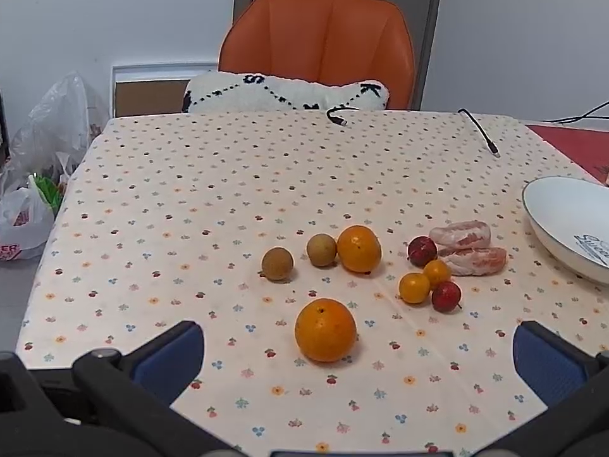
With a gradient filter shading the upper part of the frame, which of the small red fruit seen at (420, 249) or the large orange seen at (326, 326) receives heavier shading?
the small red fruit

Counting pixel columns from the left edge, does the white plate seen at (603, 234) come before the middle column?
no

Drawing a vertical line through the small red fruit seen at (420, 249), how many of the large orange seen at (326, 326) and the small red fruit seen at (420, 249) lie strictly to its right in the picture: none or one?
none

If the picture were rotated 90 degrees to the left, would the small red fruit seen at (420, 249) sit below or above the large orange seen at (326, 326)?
above

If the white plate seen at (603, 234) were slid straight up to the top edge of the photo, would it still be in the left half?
no

